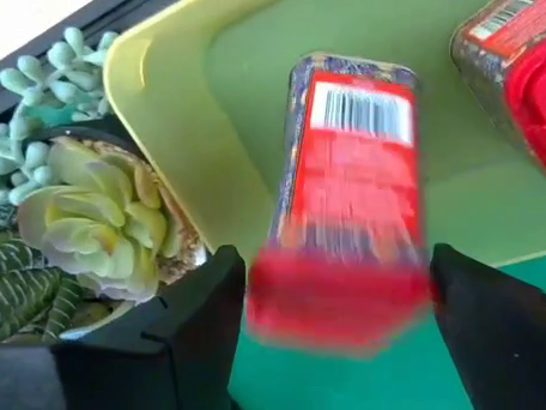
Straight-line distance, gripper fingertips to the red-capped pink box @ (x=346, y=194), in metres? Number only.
0.023

